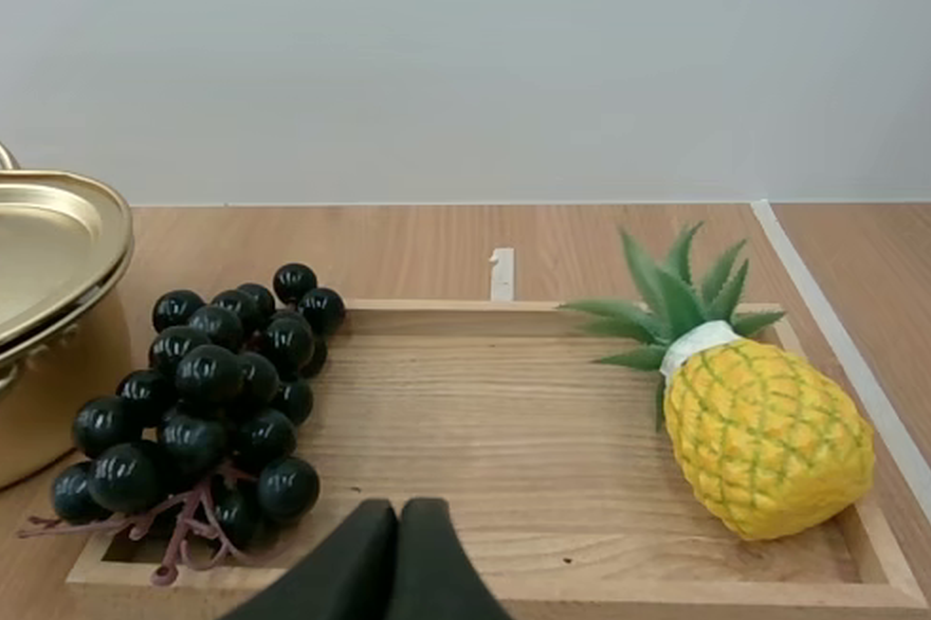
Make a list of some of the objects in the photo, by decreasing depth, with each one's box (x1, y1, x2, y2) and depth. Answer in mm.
- black grape bunch: [21, 264, 347, 586]; 225 mm
- yellow pineapple: [563, 226, 874, 540]; 220 mm

